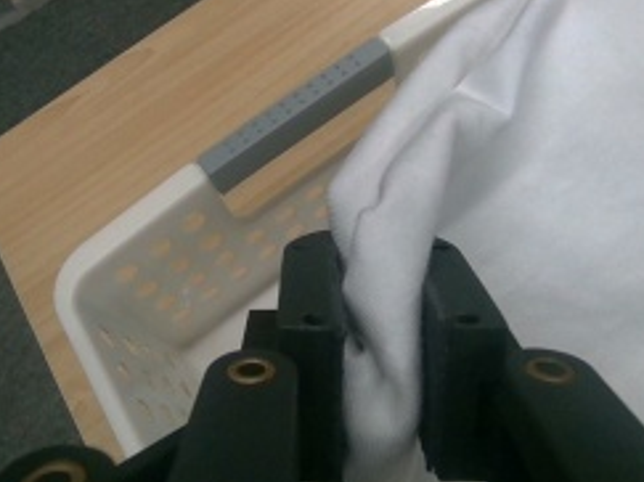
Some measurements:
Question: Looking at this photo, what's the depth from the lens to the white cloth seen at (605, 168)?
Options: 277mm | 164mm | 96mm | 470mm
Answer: 96mm

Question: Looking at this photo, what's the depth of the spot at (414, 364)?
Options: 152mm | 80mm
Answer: 80mm

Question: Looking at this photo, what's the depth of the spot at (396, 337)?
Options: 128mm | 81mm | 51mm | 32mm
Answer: 81mm

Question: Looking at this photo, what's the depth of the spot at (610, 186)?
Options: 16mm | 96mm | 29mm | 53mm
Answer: 96mm

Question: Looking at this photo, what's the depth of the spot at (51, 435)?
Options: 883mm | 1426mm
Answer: 883mm

